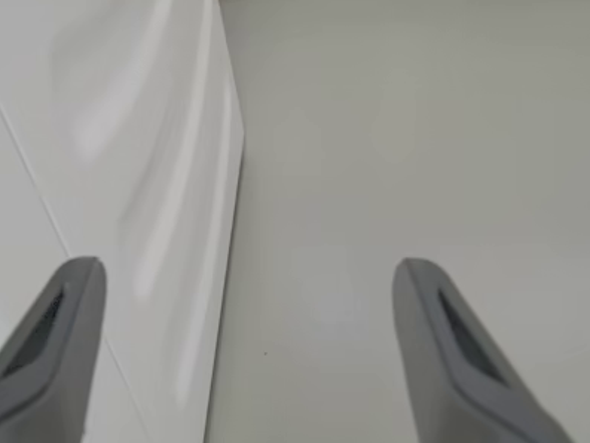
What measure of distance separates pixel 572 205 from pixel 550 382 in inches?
6.46

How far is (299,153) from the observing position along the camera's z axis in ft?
2.266

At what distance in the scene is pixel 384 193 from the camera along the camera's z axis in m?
0.639

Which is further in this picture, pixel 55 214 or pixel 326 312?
pixel 326 312

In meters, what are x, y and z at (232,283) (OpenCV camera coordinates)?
(-0.051, 0.049, 0.594)

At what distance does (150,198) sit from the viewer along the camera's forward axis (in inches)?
15.44

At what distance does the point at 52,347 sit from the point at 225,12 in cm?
85.8

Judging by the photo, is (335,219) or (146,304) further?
(335,219)

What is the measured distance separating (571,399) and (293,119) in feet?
1.193

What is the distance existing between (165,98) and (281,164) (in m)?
0.270

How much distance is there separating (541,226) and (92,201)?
15.57 inches

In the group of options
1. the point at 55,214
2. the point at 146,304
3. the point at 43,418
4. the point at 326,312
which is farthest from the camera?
the point at 326,312

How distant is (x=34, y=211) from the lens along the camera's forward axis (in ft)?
0.834

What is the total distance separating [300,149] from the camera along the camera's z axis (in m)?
0.693

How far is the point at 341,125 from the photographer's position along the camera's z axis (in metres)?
0.709

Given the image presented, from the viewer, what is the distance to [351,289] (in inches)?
22.60

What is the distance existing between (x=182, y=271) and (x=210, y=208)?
0.095 m

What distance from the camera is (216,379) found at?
53.5 cm

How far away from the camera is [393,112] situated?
0.710 m

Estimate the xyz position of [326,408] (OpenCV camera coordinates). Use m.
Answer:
(0.020, 0.125, 0.510)

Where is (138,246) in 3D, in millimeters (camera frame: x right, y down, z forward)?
(-79, 12, 368)

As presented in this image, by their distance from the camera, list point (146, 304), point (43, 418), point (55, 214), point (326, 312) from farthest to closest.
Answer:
point (326, 312) > point (146, 304) > point (55, 214) > point (43, 418)
